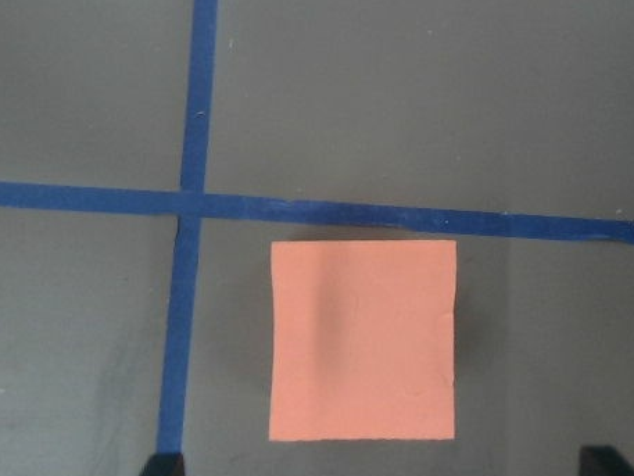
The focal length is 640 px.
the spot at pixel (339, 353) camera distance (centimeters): 20
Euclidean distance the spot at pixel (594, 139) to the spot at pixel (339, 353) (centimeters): 15
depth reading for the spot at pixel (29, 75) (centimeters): 26
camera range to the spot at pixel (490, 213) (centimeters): 26
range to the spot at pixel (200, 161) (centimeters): 26
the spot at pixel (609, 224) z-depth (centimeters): 26
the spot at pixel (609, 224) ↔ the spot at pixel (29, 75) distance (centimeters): 24
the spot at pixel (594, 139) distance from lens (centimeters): 26
